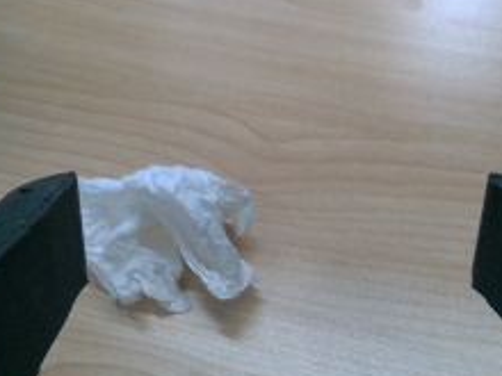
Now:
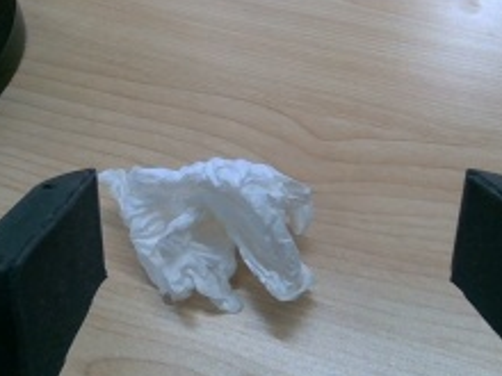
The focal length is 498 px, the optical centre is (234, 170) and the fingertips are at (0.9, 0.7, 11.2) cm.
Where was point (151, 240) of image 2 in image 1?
[98, 247]
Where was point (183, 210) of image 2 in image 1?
[126, 217]
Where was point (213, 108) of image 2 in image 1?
[164, 116]
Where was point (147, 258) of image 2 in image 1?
[96, 265]
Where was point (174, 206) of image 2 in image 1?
[119, 213]
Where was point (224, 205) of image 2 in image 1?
[164, 211]
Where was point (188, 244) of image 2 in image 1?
[134, 250]
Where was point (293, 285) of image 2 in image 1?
[232, 284]
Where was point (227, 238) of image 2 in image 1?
[172, 241]
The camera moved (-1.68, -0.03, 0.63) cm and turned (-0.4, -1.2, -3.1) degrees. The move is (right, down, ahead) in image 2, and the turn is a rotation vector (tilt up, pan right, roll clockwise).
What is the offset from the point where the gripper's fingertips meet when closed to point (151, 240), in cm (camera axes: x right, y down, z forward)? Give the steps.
Match in image 1: (98, 247)
Lens distortion: small
Without the rotation = (98, 247) rotated by (0.4, 1.2, 3.1) degrees = (105, 236)
Shift in x = 105 - 151 = -46 px
Pixels from centre = 105 - 234 = -129 px
Depth = (focal length × move right - pixels from centre × move ahead) / shift = (498 × (-1.68) - (-129) × 0.63) / (-46) = (-836.64 - (-81.27)) / (-46) = -755.37 / (-46) = 16.4 cm
Right of the camera = (x - centre x) × depth / focal length = (151 - 234) × 16.4 / 498 = -2.7 cm
Down from the camera = (y - centre y) × depth / focal length = (240 - 170) × 16.4 / 498 = 2.3 cm
Offset = (right, down, depth) - fingertips = (-2.7, 2.3, 16.4) - (0.9, 0.7, 11.2) = (-3.6, 1.6, 5.2) cm
Is that point where the fingertips would close? no
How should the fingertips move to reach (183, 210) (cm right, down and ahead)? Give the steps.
Match in image 1: (126, 217)
Lens distortion: small
Without the rotation = (126, 217) rotated by (0.4, 1.2, 3.1) degrees = (135, 208)
Shift in x = 135 - 183 = -48 px
Pixels from centre = 135 - 234 = -99 px
Depth = (focal length × move right - pixels from centre × move ahead) / shift = (498 × (-1.68) - (-99) × 0.63) / (-48) = (-836.64 - (-62.37)) / (-48) = -774.27 / (-48) = 16.1 cm
Right of the camera = (x - centre x) × depth / focal length = (183 - 234) × 16.1 / 498 = -1.6 cm
Down from the camera = (y - centre y) × depth / focal length = (210 - 170) × 16.1 / 498 = 1.3 cm
Offset = (right, down, depth) - fingertips = (-1.6, 1.3, 16.1) - (0.9, 0.7, 11.2) = (-2.5, 0.6, 4.9) cm
Is that point where the fingertips would close? no
